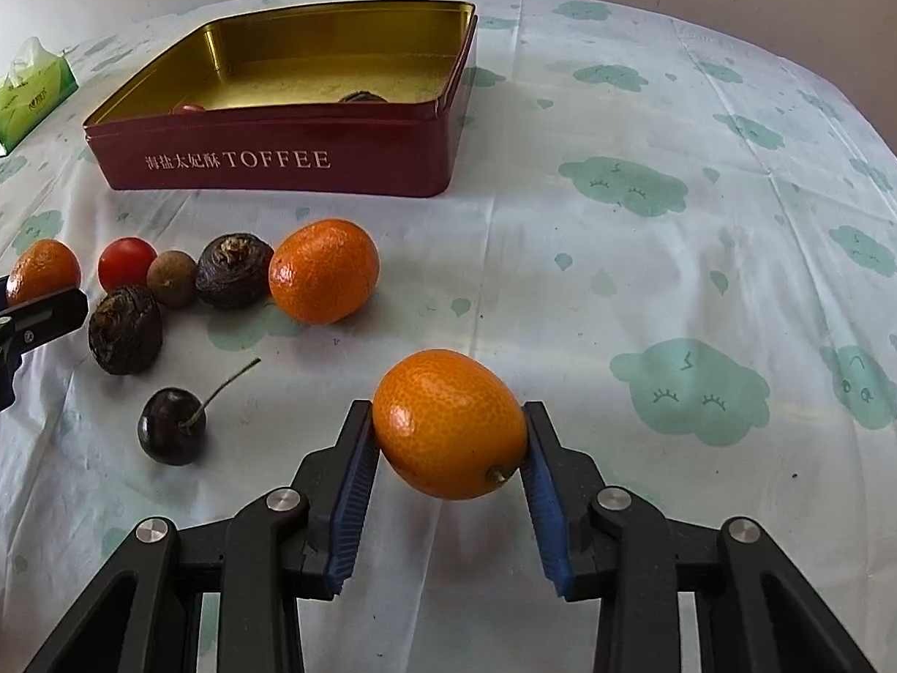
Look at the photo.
Q: To push the smaller orange kumquat at x=450, y=423 toward the dark cherry at x=171, y=425, should I put my hand on the left or right side of the smaller orange kumquat at x=450, y=423, as seen from the camera?
A: right
Q: A point further along the ray from the smaller orange kumquat at x=450, y=423 past the dark cherry at x=171, y=425 lies on which side of the dark cherry at x=171, y=425, left or right?
A: left
